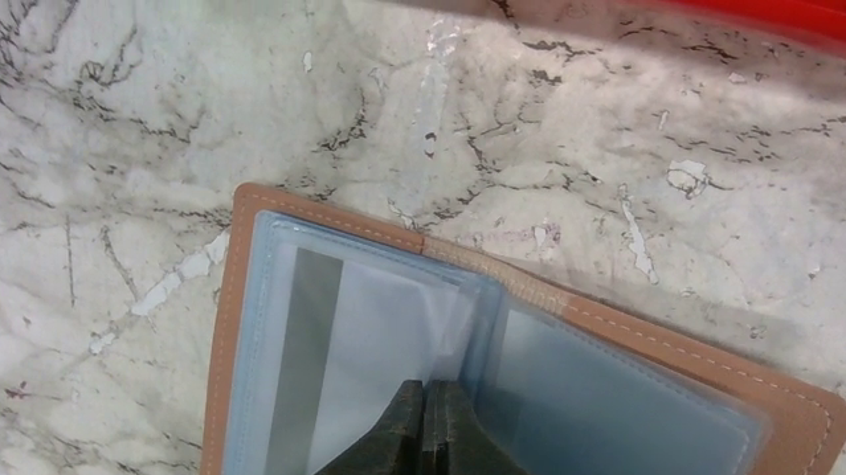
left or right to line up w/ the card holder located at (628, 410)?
right
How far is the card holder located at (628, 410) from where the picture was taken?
roughly 13.3 cm
